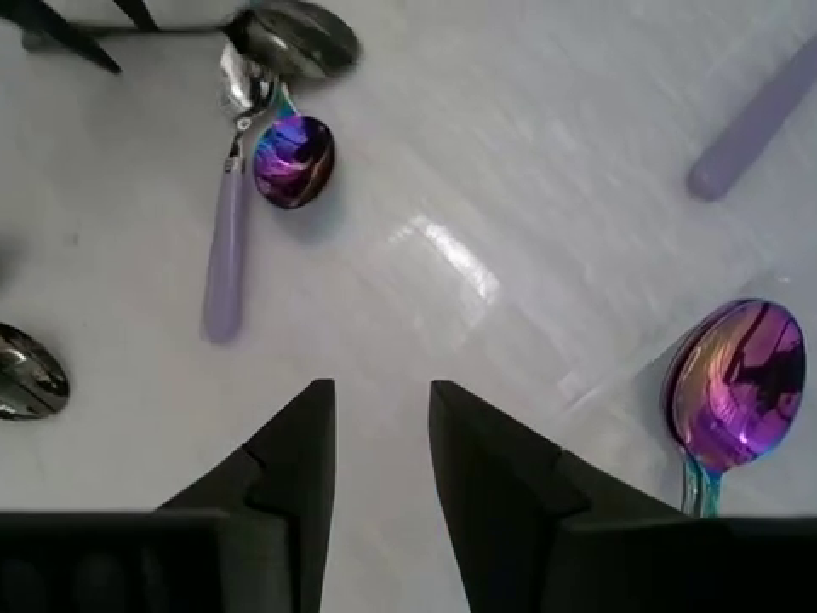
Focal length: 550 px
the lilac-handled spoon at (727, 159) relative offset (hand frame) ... right: 17 centimetres; up: 3 centimetres; forward: 16 centimetres
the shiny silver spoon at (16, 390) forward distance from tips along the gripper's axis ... 15 centimetres
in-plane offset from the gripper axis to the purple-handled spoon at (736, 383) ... right: 14 centimetres; down: 4 centimetres
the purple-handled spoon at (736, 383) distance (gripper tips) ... 17 centimetres
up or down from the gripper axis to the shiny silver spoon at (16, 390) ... down
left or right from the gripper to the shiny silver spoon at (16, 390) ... left
